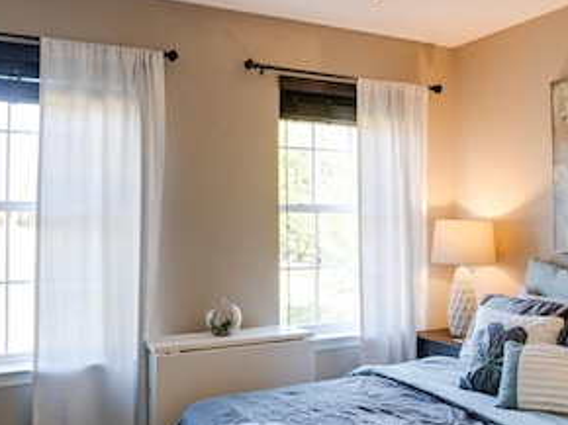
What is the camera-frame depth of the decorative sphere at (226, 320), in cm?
339.3
